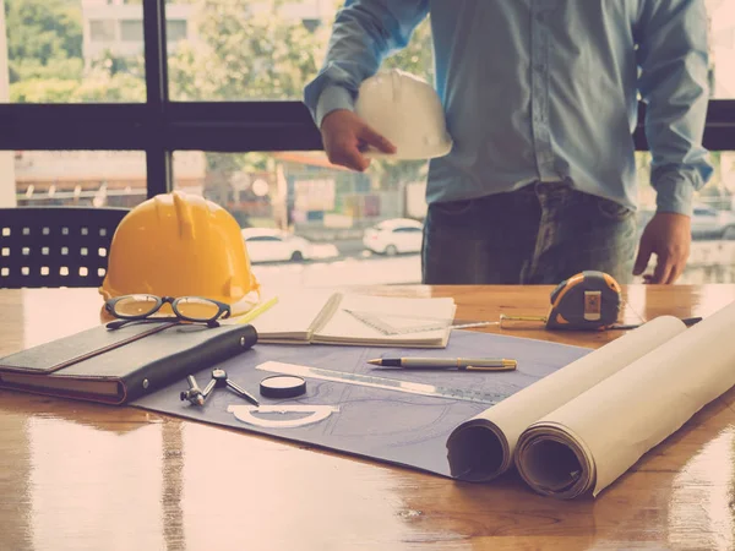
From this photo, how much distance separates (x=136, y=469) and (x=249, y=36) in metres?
2.10

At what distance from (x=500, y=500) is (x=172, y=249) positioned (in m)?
0.77

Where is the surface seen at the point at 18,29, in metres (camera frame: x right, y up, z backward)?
(-1.10, 0.78, -2.57)

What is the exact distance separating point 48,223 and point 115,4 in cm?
111

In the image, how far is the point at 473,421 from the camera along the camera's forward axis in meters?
0.63

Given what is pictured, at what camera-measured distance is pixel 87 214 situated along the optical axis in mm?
1715

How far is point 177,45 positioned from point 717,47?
1666mm

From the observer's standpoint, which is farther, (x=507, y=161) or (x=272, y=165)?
(x=272, y=165)

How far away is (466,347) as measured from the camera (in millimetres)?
1023

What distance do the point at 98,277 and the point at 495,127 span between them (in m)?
0.90

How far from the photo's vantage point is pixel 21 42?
8.43 ft

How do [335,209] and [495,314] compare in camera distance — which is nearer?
[495,314]

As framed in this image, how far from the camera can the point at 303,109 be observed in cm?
247

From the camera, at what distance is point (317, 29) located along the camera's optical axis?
255 cm

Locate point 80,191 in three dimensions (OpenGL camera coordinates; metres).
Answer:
(-0.94, 0.28, -2.66)

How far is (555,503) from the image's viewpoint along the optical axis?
1.94 ft

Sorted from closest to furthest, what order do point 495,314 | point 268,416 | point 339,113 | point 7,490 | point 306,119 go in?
1. point 7,490
2. point 268,416
3. point 495,314
4. point 339,113
5. point 306,119

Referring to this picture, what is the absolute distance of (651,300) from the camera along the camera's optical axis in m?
1.32

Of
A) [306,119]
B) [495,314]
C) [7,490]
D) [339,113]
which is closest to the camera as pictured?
[7,490]

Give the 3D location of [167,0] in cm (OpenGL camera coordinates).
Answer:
(-63, 86, -254)

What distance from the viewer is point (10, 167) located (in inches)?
104

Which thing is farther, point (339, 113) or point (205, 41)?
point (205, 41)

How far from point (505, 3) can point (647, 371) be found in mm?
1159
